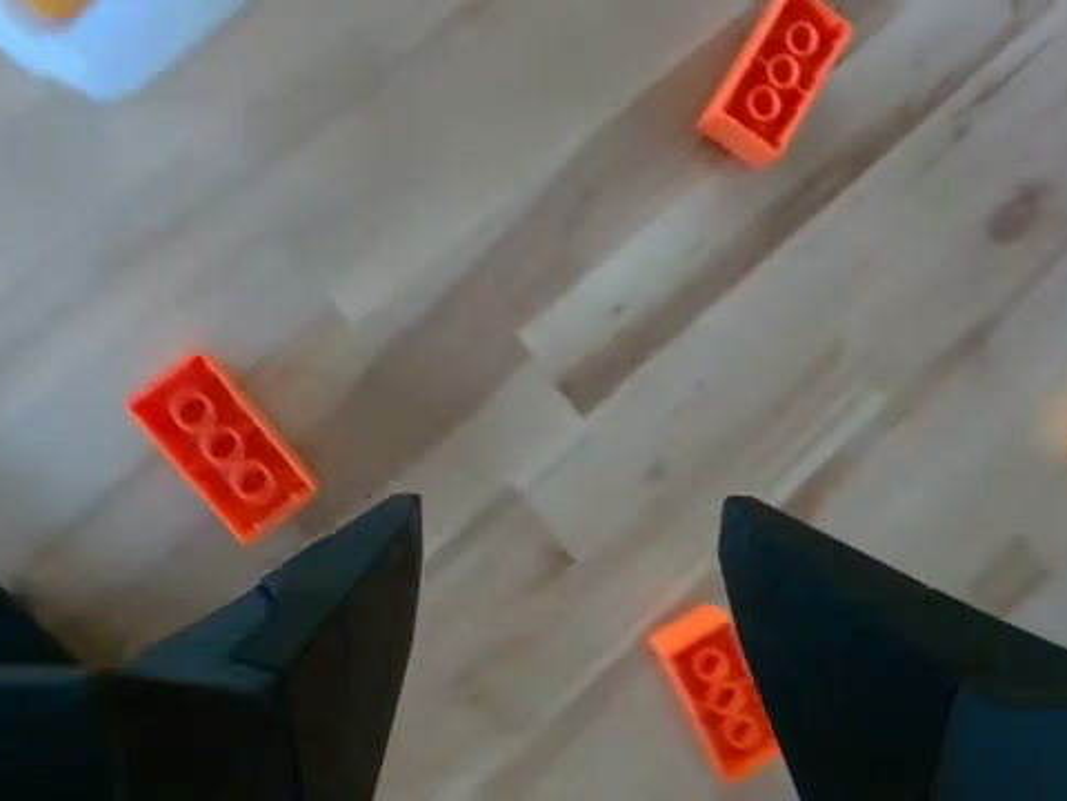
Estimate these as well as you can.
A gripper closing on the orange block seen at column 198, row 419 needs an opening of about 32 mm.
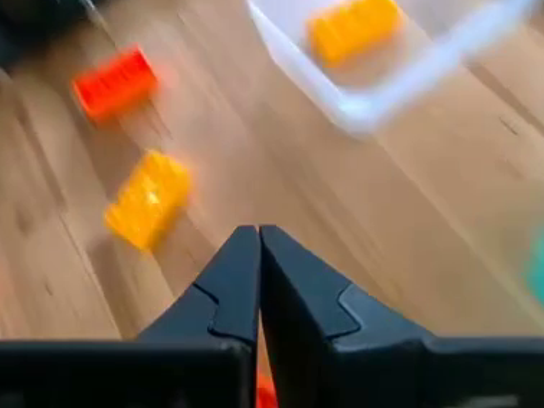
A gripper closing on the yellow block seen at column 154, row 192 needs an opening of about 41 mm.
